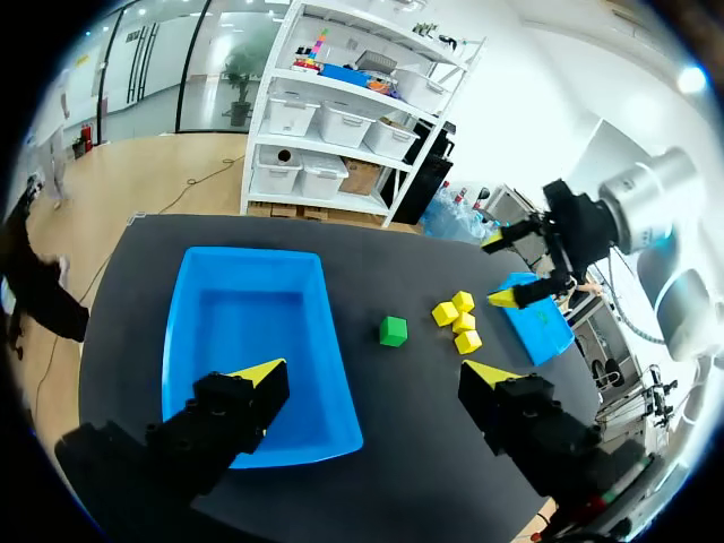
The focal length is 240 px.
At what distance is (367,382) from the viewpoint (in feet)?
0.91

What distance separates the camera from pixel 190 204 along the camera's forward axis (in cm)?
122.6

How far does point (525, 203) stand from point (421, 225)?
4.178 ft

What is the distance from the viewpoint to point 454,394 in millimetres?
312

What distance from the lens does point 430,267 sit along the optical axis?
501 millimetres

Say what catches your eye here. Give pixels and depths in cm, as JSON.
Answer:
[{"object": "green cube", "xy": [393, 330], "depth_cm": 31.6}]

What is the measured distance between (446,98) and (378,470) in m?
2.12

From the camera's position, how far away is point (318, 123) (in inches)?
51.43

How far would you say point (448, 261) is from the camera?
0.55 meters

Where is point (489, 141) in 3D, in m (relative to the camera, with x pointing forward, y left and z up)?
(1.921, -1.175, 1.361)

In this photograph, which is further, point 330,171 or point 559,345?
point 330,171

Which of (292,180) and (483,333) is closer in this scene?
(483,333)

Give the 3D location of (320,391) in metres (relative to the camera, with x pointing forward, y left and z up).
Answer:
(0.245, 0.060, -0.132)

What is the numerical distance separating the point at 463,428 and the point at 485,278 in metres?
0.41

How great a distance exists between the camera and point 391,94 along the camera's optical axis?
119.2cm

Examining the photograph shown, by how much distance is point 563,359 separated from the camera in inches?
19.78

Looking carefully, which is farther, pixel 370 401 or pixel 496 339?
pixel 496 339

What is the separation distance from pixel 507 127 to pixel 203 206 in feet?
9.17
